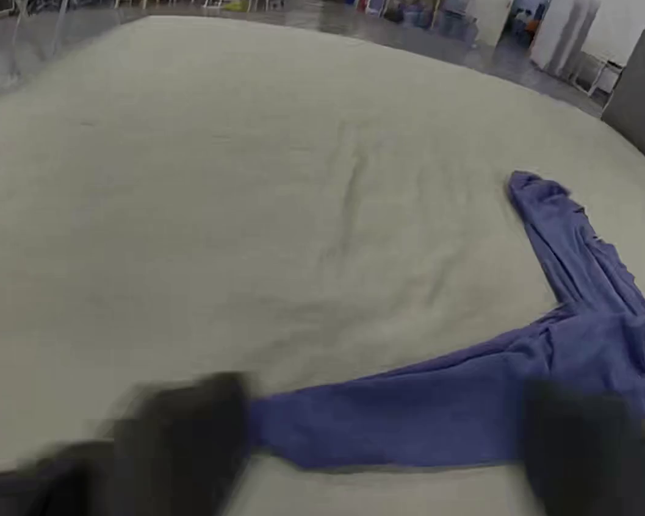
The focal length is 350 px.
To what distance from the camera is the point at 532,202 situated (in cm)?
43.5

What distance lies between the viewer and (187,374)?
244mm

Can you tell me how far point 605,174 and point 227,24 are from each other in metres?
1.274

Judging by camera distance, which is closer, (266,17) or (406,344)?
(406,344)

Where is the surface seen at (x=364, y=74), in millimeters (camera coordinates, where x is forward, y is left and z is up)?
(769, -91, 452)

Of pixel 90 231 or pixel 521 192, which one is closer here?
pixel 90 231

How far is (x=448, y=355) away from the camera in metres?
0.273

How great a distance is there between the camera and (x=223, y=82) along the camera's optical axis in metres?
0.615

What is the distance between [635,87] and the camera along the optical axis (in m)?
0.862

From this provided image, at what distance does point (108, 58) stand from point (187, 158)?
1.895 feet

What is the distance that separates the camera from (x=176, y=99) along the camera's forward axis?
0.541 meters

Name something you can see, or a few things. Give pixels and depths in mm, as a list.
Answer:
- shirt (467, 396): 242 mm

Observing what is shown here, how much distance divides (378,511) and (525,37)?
8.728 meters

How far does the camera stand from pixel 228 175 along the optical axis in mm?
407

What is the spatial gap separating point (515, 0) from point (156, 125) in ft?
26.687

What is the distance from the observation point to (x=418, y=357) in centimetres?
27.4

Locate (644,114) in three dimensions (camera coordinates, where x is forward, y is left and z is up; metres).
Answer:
(0.835, -1.205, 0.534)

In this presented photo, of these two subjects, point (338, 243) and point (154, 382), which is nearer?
point (154, 382)
